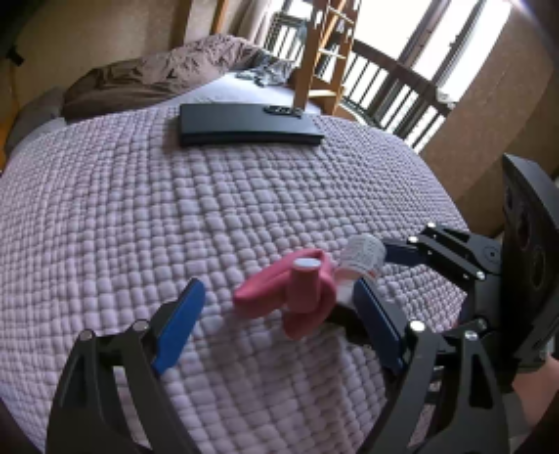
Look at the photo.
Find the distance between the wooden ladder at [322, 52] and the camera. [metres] About 0.80 meters
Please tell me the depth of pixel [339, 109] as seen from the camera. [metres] About 1.69 meters
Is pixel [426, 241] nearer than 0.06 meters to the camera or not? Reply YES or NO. NO
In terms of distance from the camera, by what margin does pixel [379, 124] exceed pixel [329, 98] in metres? About 0.36 meters
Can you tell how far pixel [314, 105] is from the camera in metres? About 1.27 meters
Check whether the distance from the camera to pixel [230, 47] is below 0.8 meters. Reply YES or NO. NO
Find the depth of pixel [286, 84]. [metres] About 1.32 meters
